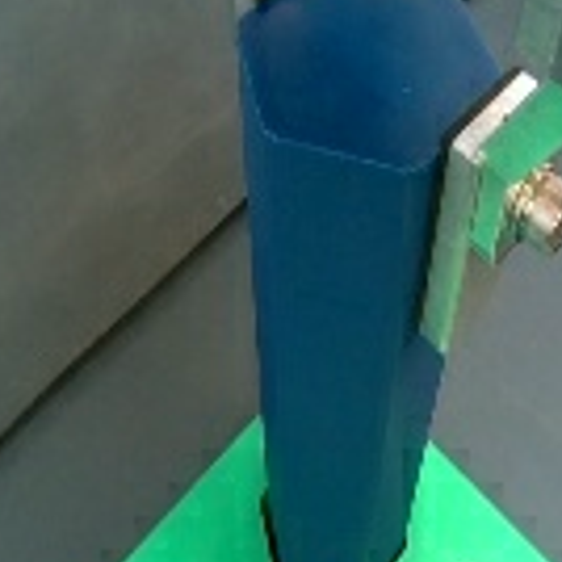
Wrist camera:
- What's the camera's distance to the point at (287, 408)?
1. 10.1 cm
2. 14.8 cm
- 2
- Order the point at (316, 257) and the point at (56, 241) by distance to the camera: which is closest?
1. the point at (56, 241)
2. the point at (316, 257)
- 2
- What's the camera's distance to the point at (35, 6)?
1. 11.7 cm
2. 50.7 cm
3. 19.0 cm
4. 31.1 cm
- 4
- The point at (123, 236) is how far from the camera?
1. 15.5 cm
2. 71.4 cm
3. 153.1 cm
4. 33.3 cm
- 4
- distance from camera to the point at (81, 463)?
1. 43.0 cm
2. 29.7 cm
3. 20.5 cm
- 2
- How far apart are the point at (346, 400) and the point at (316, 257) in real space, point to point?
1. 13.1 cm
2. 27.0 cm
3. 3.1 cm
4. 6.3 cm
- 3
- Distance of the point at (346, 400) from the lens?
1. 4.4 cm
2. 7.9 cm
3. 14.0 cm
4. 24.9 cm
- 3
